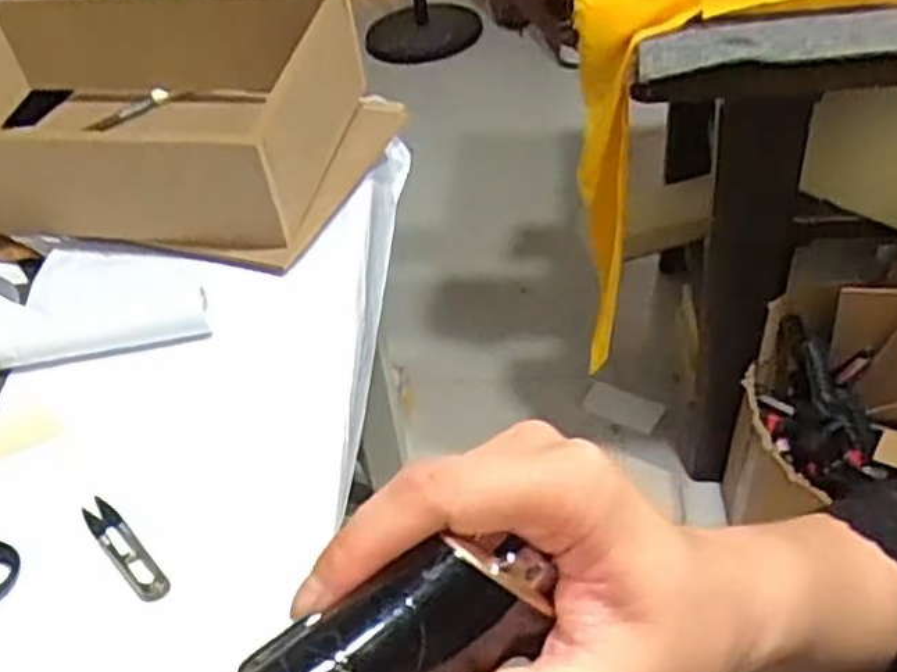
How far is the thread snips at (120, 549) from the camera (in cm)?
58.4
